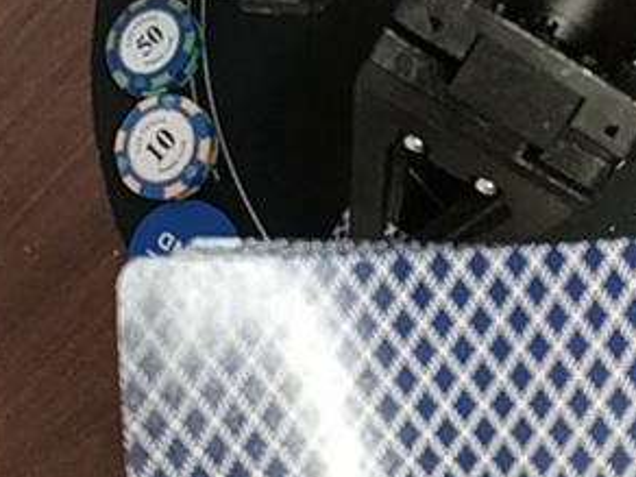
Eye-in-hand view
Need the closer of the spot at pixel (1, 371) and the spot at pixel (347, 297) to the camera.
The spot at pixel (347, 297).
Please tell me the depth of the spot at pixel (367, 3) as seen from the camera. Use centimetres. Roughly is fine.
About 26 cm.
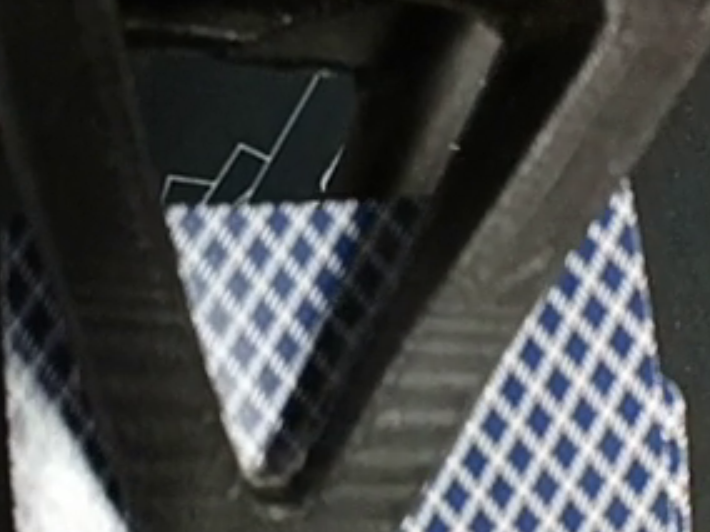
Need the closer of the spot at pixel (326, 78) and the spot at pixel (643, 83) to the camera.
The spot at pixel (643, 83).
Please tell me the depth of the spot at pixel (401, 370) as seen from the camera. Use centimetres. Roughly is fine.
About 7 cm.
